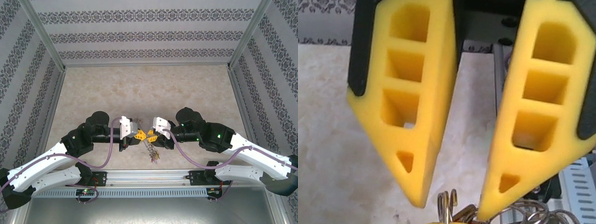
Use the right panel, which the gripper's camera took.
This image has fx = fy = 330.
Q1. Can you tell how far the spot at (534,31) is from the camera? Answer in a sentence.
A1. In camera coordinates, the spot at (534,31) has a depth of 8.8 cm.

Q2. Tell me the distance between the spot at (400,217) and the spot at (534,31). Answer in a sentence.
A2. The direct distance between the spot at (400,217) and the spot at (534,31) works out to 36.7 cm.

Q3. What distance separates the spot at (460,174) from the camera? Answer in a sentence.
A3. In this image, the depth of the spot at (460,174) is roughly 46.2 cm.

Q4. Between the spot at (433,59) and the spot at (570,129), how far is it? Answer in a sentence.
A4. Measured in 3D, the distance from the spot at (570,129) to the spot at (433,59) is 4.1 cm.

